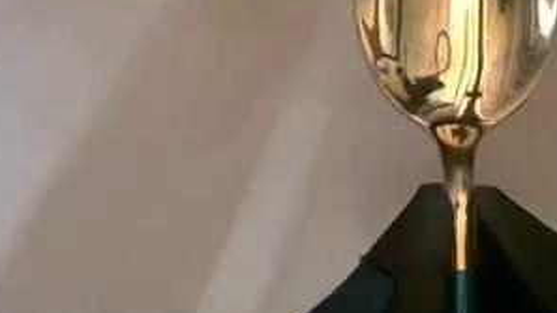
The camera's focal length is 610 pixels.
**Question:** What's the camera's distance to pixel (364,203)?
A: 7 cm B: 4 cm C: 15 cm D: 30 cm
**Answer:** C: 15 cm

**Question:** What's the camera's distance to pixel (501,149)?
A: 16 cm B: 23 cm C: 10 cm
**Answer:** A: 16 cm

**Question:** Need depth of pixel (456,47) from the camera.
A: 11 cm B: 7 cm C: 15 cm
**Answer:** A: 11 cm

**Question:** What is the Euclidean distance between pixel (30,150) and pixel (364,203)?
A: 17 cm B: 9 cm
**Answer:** B: 9 cm

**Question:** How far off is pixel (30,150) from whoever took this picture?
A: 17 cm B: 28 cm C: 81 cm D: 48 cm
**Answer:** A: 17 cm

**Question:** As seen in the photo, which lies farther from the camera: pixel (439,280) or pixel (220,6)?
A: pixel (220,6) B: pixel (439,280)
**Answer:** A: pixel (220,6)

